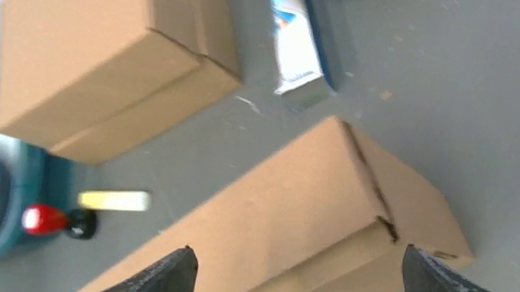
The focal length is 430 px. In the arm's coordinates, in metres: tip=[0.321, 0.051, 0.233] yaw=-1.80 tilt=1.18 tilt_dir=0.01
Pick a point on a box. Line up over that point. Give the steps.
Box: pixel (116, 36)
Going straight down, the gripper lands at: (348, 265)
Offset right in the image ≈ -0.248 m
Offset up in the image ≈ 0.222 m
Image right, in the arm's axes = (cos(yaw), sin(yaw)) = (cos(-1.80), sin(-1.80)) = (-0.227, -0.974)
Image up, in the arm's axes = (-sin(yaw), cos(yaw)) = (0.974, -0.227)
Move = offset right · image right + offset up · image up = -0.248 · (-0.227, -0.974) + 0.222 · (0.974, -0.227) = (0.273, 0.191) m
Goal = tip + move = (0.321, 0.051) + (0.273, 0.191) = (0.594, 0.242) m
Length of the move = √(0.273² + 0.191²) = 0.333 m
Lined up to begin with (within 0.02 m)? 0.333 ≥ 0.02, so no
